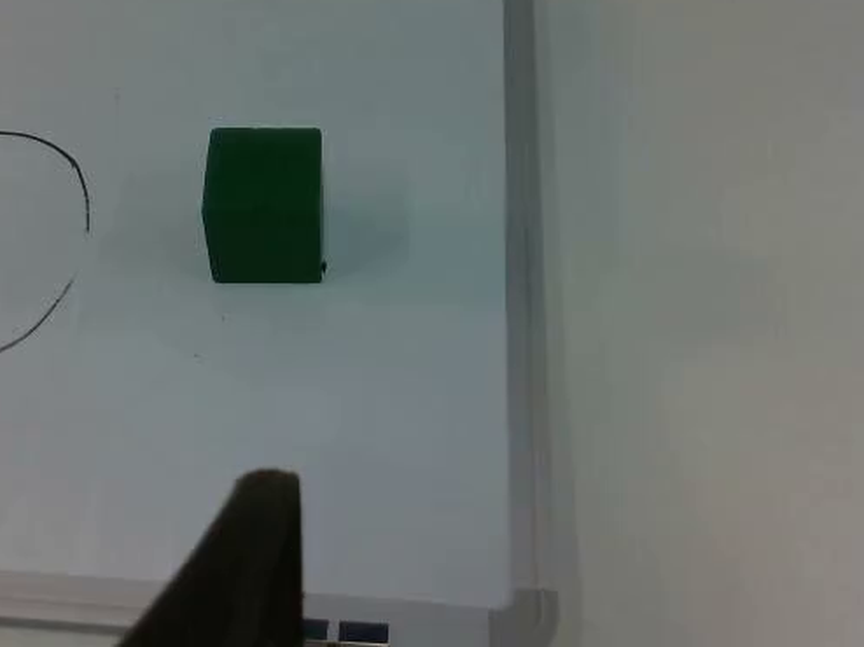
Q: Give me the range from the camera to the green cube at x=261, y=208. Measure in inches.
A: 17.0 in.
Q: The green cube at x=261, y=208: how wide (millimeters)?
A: 48 mm.
